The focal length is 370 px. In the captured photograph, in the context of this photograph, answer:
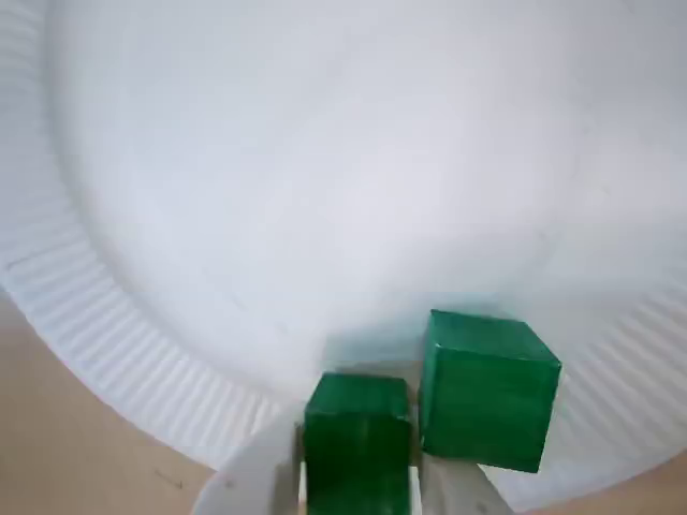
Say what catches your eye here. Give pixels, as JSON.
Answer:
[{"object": "green block", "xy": [356, 412]}]

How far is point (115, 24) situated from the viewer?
0.331 ft

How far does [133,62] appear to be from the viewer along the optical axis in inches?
4.08
